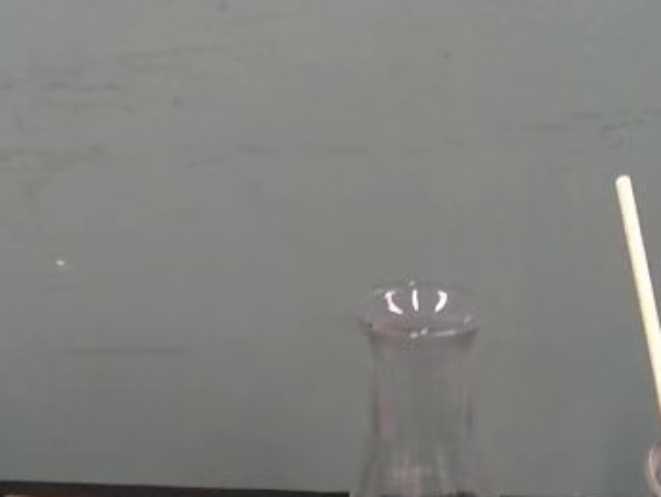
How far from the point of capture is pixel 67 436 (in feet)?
2.342

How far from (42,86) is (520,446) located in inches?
20.28

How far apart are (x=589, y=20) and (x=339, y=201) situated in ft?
0.737

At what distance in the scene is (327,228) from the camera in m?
0.632

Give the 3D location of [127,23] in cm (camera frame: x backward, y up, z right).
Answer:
(-60.2, 18.2, -16.5)

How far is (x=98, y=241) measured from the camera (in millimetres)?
655

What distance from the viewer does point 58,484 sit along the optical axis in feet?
1.373

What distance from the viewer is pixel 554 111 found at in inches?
23.33

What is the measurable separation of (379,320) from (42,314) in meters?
0.526

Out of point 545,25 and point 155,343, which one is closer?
point 545,25

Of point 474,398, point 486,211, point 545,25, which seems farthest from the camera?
point 474,398

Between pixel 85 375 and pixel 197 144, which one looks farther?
pixel 85 375

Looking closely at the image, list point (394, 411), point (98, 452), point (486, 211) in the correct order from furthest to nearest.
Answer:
point (98, 452)
point (486, 211)
point (394, 411)

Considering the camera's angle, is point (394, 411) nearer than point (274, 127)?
Yes

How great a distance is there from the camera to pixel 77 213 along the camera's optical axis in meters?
0.649

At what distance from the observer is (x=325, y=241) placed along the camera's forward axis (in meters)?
0.636

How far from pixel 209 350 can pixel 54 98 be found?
10.16 inches

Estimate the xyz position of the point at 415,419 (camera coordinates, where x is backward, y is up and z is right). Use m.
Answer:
(-0.239, -0.054, 0.026)

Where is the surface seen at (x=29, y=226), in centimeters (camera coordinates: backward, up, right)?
(-65.6, 2.0, -27.2)

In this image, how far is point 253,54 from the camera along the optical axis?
600 mm

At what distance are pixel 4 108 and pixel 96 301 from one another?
0.188 m

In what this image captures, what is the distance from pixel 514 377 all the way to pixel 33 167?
1.488ft

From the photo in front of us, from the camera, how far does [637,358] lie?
0.637m
